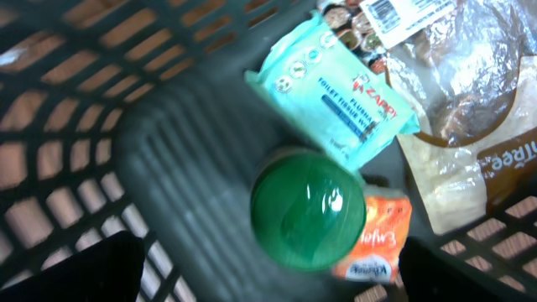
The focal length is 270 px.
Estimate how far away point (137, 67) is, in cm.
17.1
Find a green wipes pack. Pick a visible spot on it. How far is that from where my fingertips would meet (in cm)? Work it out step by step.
Where the fingertips would meet: pixel (266, 248), depth ≈ 9.5 cm
Green wipes pack: pixel (338, 103), depth ≈ 20.7 cm
Ahead = object depth − fingertip depth = 20.7 − 9.5 = 11.2 cm
Right of the fingertips ≈ 5.3 cm
Down from the fingertips ≈ -7.0 cm
Distance = √(ahead² + right² + down²) = √(11.2² + 5.3² + (-7.0)²) = 14.2 cm
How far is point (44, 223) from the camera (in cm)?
14.4
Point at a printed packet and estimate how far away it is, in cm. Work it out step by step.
Pixel: (370, 264)
Opposite edges: (361, 280), (398, 192)
Size in the image = √((398 − 361)² + (280 − 192)²) = 95 px
Physical size ≈ 7.7 cm
Distance from the camera = focal length × physical size / size in the image = 270 × 7.7 / 95 = 21.9 cm
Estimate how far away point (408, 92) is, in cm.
20.7
